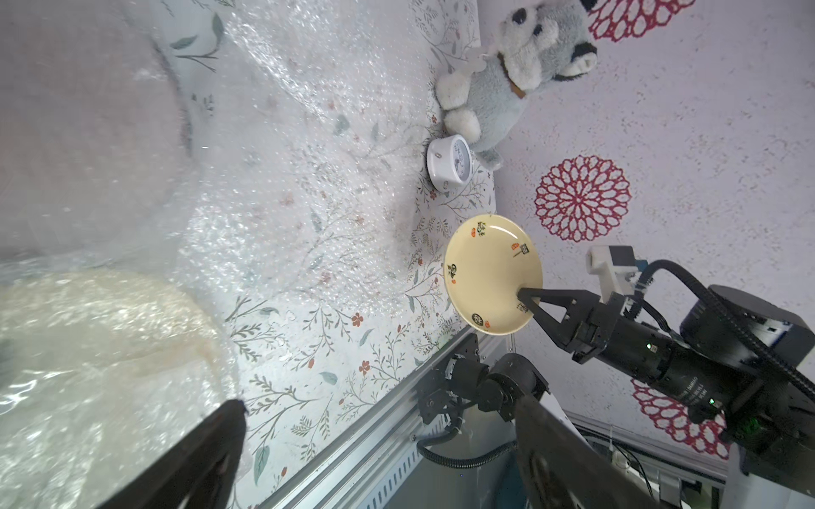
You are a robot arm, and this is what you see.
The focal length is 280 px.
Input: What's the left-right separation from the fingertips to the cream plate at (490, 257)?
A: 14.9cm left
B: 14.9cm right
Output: B
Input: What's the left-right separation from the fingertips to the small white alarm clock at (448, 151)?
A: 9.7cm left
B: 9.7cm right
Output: B
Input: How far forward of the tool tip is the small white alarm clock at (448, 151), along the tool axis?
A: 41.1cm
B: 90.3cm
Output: A
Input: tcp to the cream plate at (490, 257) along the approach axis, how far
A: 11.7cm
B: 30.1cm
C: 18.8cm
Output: B
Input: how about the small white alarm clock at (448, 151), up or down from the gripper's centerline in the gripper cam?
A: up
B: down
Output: A
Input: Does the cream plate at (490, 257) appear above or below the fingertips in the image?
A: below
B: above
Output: B
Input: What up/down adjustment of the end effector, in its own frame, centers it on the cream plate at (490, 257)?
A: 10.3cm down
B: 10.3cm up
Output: A
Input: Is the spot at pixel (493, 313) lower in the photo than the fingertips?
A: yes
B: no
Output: B
